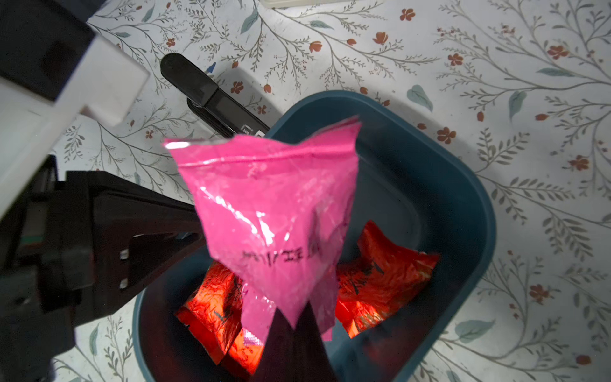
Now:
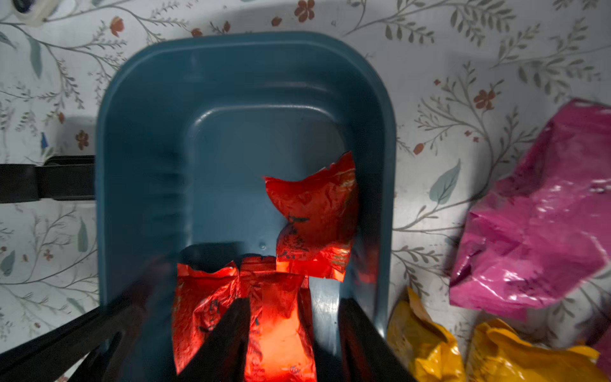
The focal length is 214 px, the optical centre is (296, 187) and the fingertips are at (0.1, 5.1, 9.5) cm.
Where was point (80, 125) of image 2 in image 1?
[243, 78]
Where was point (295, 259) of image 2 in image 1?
[337, 290]
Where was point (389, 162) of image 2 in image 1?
[465, 290]
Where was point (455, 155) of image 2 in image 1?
[493, 314]
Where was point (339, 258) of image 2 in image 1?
[369, 319]
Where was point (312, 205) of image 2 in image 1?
[391, 266]
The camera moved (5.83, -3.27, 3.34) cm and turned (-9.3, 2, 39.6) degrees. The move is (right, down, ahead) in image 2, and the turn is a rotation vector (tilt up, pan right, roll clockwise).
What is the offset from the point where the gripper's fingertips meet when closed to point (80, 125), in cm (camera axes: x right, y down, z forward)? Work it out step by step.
Match in image 1: (243, 78)
Lens distortion: small, but non-square pixels can throw off triangulation
Depth by eye: about 20.6 cm
Right of the camera: about -20.9 cm
Down from the camera: about -5.6 cm
Offset = (right, down, depth) - fingertips = (-20.9, -5.6, 20.6) - (0.1, 5.1, 9.5) = (-21.0, -10.7, 11.1) cm
If I closed now, would that point be between the fingertips? no
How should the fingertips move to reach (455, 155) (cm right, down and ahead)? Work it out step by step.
Match in image 1: (493, 314)
Lens distortion: small, but non-square pixels can throw off triangulation
Depth by eye: about 15.5 cm
Right of the camera = (x - centre x) * depth / focal length = (455 - 296) * 15.5 / 214 = 11.5 cm
Down from the camera = (y - centre y) * depth / focal length = (155 - 187) * 15.5 / 214 = -2.3 cm
Offset = (right, down, depth) - fingertips = (11.5, -2.3, 15.5) - (0.1, 5.1, 9.5) = (11.4, -7.4, 6.0) cm
If I closed now, would that point be between the fingertips? no
